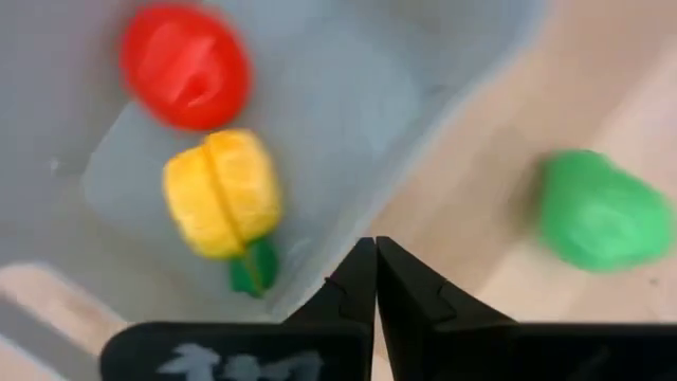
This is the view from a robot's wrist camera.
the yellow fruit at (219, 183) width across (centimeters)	5
